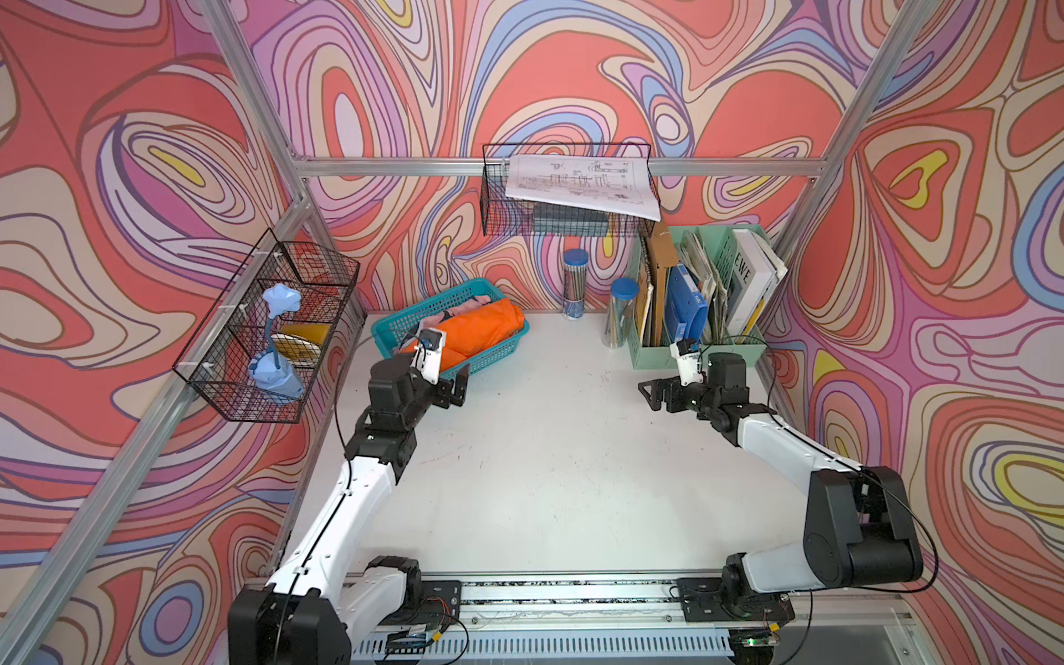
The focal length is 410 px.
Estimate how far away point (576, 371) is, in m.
1.087
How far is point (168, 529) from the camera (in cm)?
63.0
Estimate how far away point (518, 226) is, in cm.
104.8
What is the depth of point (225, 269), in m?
0.732
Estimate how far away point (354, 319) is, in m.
1.235
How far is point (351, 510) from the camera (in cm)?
48.4
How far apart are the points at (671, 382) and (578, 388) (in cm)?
29.8
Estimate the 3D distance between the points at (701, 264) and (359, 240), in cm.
86.8
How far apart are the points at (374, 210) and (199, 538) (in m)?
0.754
